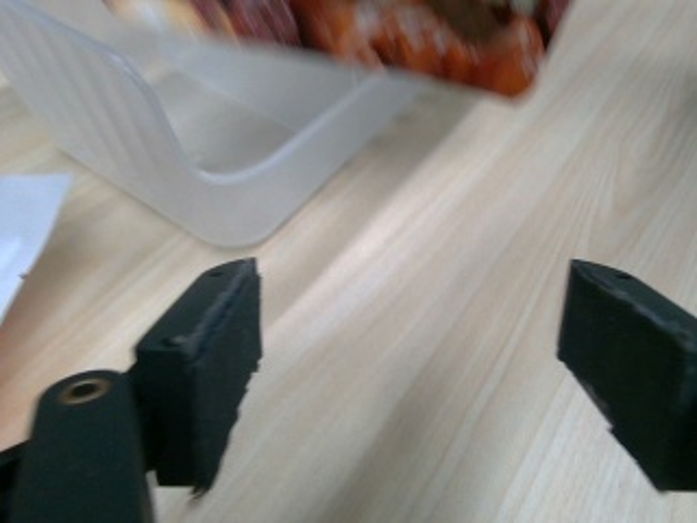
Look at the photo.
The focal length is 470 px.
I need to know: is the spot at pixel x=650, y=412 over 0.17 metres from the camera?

Nope

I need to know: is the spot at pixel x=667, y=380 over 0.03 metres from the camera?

Yep

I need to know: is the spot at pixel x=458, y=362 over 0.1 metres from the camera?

Yep

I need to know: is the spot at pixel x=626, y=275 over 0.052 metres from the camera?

Yep

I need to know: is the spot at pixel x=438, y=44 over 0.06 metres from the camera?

Yep

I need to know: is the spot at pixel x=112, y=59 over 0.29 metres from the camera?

Nope

